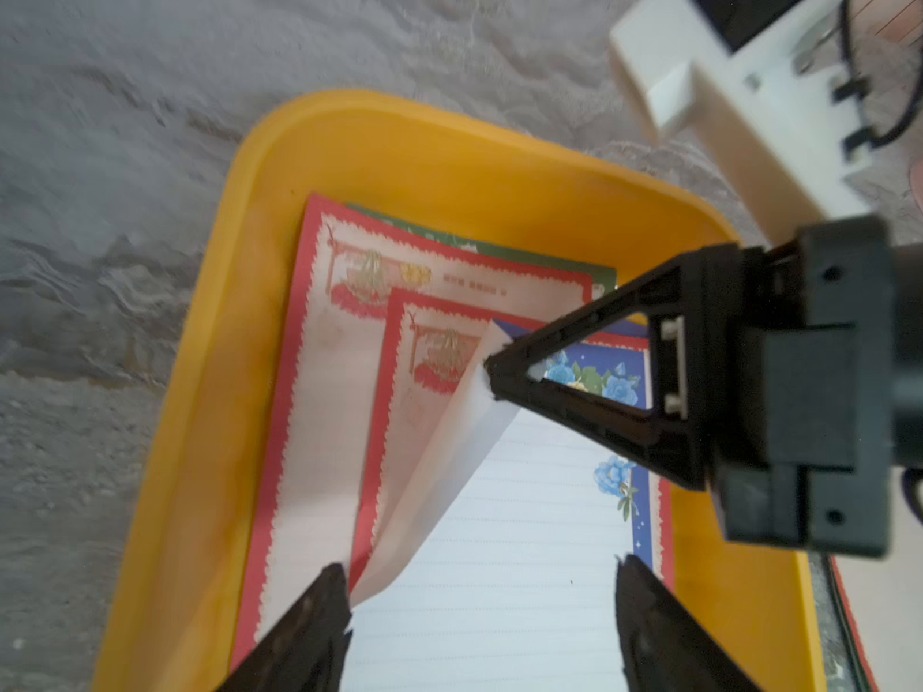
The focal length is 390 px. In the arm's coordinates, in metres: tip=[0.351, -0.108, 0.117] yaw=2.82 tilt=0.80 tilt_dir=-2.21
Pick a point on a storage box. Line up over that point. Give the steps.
Storage box: at (418, 119)
Going straight down, the gripper lands at: (423, 528)
Offset right in the image: about -0.019 m
Offset up in the image: about 0.156 m
Image right, in the arm's axes = (cos(yaw), sin(yaw)) = (cos(2.82), sin(2.82)) = (-0.949, 0.316)
Image up, in the arm's axes = (-sin(yaw), cos(yaw)) = (-0.316, -0.949)
Move = offset right * image right + offset up * image up = -0.019 * (-0.949, 0.316) + 0.156 * (-0.316, -0.949) = (-0.031, -0.154) m
Goal = tip + move = (0.351, -0.108) + (-0.031, -0.154) = (0.320, -0.262) m
Length of the move = sqrt((-0.031)^2 + (-0.154)^2) = 0.157 m
Lined up before the move (within 0.02 m)? 0.157 >= 0.02, so no
